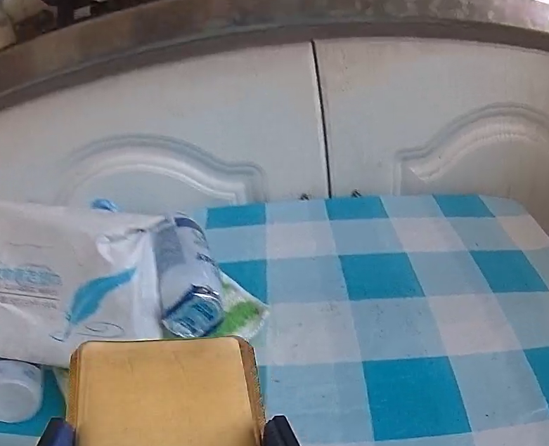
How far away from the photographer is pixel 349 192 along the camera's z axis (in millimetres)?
441

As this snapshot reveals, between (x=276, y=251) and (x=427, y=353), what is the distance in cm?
15.1

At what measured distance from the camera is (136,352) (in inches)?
4.89

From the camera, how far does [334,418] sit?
0.209m

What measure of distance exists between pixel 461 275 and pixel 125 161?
0.322 m

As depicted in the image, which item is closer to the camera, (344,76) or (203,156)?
(344,76)

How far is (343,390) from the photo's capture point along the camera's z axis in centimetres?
22.6

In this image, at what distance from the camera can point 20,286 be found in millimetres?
205

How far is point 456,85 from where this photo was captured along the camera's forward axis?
0.385 metres

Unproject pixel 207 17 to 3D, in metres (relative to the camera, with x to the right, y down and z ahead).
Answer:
(-0.045, -0.172, 0.328)

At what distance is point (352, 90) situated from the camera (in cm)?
39.0

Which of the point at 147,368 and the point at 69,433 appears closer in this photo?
the point at 69,433

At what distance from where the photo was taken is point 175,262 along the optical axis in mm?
232

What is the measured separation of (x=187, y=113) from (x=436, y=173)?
254mm

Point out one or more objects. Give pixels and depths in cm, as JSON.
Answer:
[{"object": "white pouch", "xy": [37, 290], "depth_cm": 20.5}]

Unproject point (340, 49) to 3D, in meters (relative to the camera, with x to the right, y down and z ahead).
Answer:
(0.066, -0.159, 0.371)

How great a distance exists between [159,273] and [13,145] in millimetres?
287
